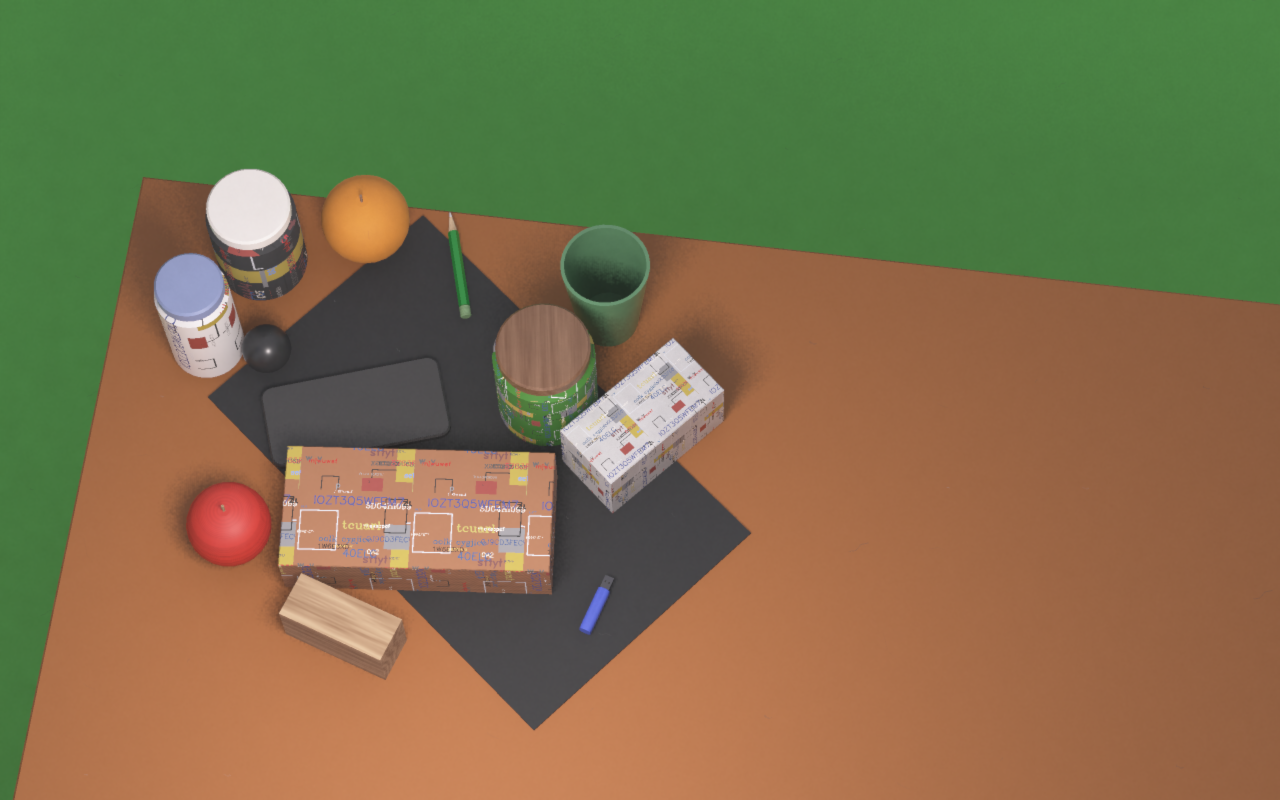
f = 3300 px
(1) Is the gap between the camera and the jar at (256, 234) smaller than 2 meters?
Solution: no
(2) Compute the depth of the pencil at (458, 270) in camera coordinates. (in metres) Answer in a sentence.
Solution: The depth is 2.90 meters.
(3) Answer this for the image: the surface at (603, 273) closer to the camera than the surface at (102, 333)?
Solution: yes
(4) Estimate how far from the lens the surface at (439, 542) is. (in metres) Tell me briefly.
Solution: Approximately 2.76 meters.
